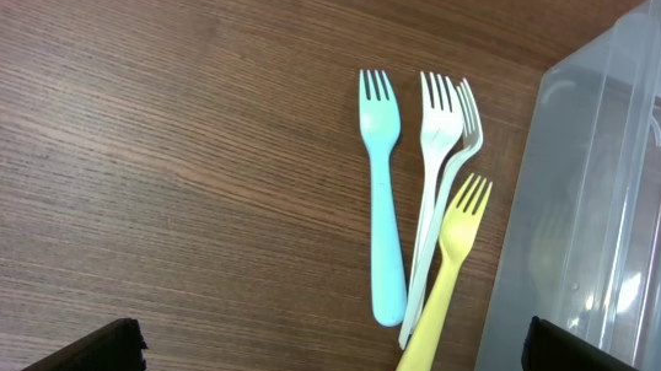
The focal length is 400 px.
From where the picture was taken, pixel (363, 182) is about 9.8 in away.
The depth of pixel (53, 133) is 8.5 in.
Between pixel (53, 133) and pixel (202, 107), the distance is 3.1 in.
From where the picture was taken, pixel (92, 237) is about 8.4 in away.
